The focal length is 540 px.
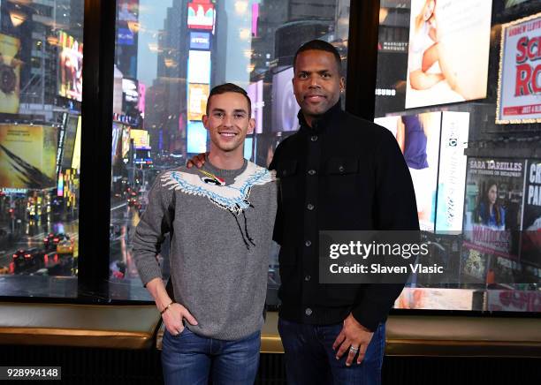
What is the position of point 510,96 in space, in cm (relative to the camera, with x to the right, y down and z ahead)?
(123, -49, 275)

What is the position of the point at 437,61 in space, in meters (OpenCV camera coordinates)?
(0.87, -0.68, 2.78)

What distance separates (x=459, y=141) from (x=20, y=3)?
2.35m

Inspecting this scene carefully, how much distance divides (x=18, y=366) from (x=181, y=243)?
1451mm

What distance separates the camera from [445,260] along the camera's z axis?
9.25 ft

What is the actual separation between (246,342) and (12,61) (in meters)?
2.09

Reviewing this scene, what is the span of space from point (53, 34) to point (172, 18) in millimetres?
617

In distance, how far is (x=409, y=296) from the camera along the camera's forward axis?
281 cm

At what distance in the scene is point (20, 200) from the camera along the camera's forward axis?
2795 mm

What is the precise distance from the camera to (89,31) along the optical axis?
2688 millimetres

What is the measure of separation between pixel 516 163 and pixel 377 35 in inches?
38.0

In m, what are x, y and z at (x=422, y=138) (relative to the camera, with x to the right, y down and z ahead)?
(0.78, -0.28, 2.77)

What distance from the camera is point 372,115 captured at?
2725 millimetres

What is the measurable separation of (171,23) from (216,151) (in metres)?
1.48

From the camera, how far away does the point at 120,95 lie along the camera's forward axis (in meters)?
2.78

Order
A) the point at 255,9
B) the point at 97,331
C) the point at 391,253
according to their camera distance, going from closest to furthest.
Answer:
the point at 391,253 → the point at 97,331 → the point at 255,9

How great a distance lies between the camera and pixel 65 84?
2754mm

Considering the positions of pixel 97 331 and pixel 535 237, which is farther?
pixel 535 237

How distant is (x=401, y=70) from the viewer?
9.09 feet

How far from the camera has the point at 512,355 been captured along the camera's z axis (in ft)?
7.78

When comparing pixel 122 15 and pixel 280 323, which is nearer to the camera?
pixel 280 323

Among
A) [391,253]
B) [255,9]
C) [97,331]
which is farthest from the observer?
[255,9]
